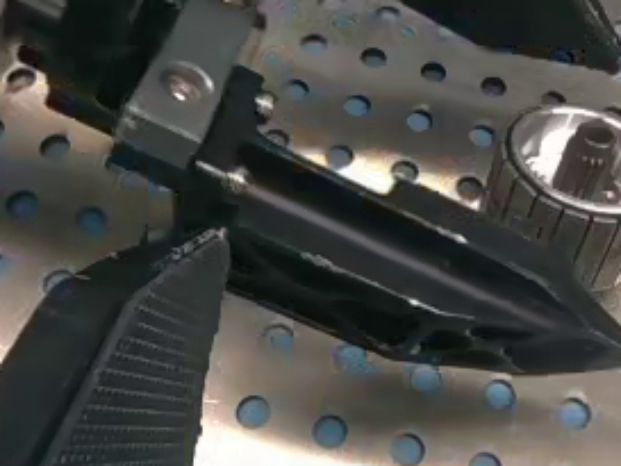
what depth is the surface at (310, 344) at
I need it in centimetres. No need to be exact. Estimated at 19 cm.
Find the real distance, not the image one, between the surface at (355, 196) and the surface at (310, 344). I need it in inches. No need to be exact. ~2 in
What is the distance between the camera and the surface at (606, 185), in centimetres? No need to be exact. The camera is 18 cm from the surface at (606, 185).
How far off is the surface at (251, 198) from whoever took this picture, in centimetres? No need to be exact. Maybe 13 cm.
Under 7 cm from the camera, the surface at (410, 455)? No.
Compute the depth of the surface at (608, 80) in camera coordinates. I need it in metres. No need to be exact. The depth is 0.23 m.
